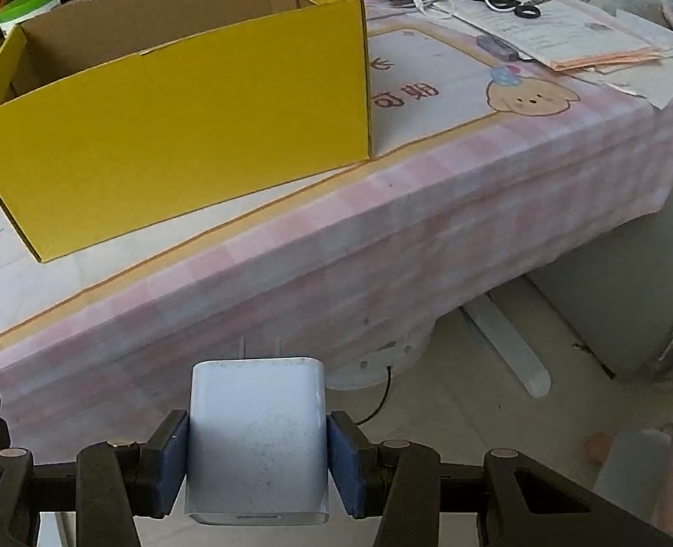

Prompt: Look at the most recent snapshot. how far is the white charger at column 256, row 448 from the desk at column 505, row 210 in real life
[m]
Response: 0.327 m

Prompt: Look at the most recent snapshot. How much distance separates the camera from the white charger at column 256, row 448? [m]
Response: 0.123 m

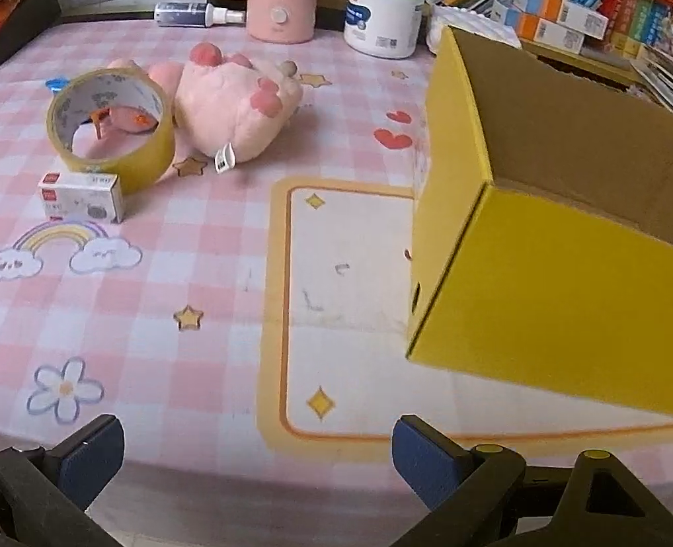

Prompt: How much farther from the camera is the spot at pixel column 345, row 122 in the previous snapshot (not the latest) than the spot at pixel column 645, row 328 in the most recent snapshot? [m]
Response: 0.093 m

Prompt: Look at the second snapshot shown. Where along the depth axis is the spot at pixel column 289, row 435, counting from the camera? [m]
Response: 0.224 m

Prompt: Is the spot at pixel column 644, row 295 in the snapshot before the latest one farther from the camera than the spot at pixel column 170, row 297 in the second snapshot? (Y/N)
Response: Y

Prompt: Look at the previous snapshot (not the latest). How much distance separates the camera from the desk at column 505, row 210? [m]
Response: 0.391 m

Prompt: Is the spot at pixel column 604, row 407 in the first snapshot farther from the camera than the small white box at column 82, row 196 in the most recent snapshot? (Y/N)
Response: Y

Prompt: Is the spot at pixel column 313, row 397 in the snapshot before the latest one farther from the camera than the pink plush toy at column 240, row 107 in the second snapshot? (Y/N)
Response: N

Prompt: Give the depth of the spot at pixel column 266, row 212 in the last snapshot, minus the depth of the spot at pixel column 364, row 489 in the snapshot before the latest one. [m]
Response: 0.237 m

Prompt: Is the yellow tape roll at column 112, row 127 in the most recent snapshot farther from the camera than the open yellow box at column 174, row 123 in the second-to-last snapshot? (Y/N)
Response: Y

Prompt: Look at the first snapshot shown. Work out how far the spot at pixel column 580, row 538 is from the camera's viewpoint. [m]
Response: 0.059 m

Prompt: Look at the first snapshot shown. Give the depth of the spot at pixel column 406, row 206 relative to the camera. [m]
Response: 0.328 m

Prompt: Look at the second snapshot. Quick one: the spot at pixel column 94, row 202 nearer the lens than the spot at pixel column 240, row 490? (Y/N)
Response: N

